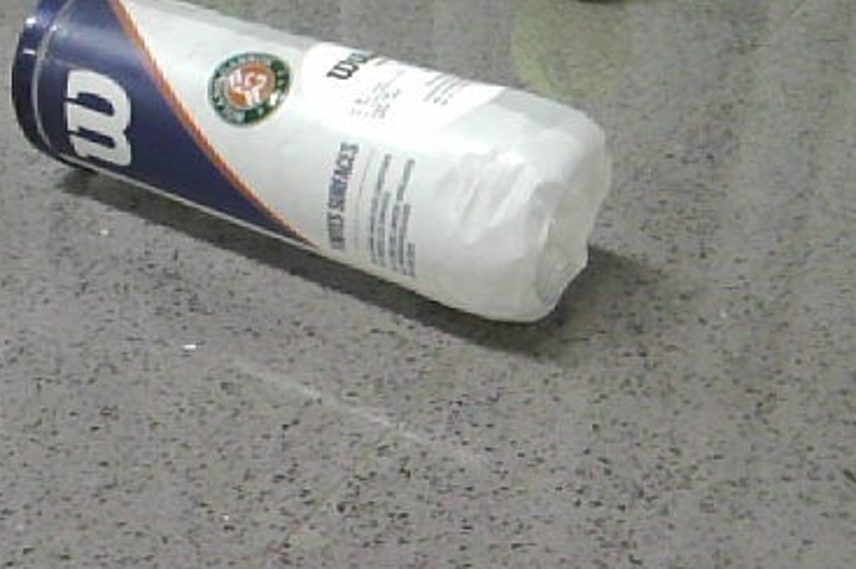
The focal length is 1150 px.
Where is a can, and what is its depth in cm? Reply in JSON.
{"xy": [316, 145], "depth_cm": 37.7}
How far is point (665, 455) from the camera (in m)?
0.352
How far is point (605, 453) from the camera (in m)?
0.352
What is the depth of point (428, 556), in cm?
32.1
